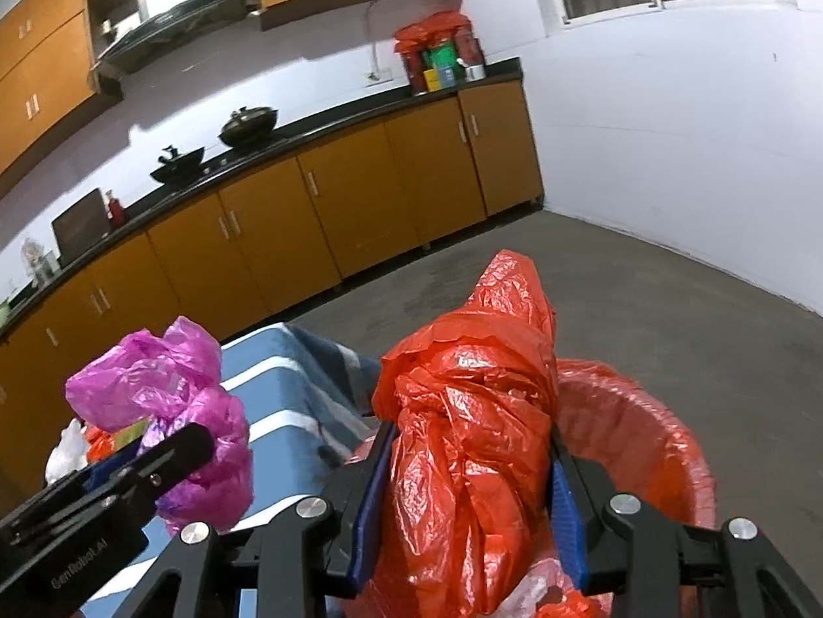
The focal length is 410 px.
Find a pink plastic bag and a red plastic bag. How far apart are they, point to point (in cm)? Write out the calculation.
Pink plastic bag: at (166, 379), depth ≈ 15.5 cm
Red plastic bag: at (468, 388), depth ≈ 10.8 cm
Gap across the image ≈ 14.7 cm
Depth gap = 15.5 − 10.8 = 4.7 cm
Distance = √(gap across the image² + depth gap²) = √(14.7² + 4.7²) = 15.4 cm
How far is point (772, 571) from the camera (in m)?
0.050
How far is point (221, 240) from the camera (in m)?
1.453
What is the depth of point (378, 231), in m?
1.778
